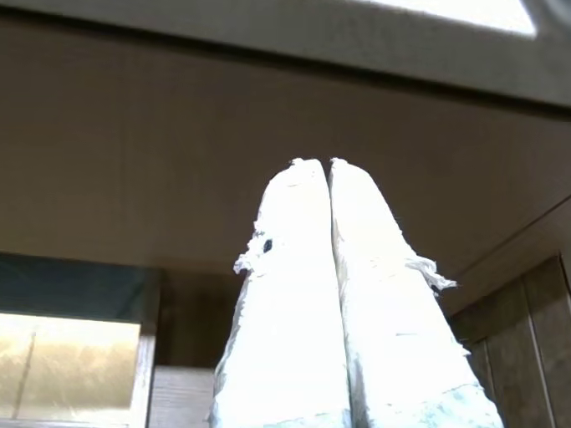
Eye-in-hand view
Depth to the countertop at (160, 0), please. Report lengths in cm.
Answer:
roughly 23.9 centimeters
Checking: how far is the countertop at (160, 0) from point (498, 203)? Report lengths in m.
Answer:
roughly 0.309 meters
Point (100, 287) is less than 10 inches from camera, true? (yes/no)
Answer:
no
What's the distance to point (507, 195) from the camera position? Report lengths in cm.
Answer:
roughly 41.5 centimeters
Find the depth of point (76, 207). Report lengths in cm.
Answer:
roughly 44.4 centimeters
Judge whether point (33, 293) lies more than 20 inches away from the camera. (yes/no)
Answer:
yes
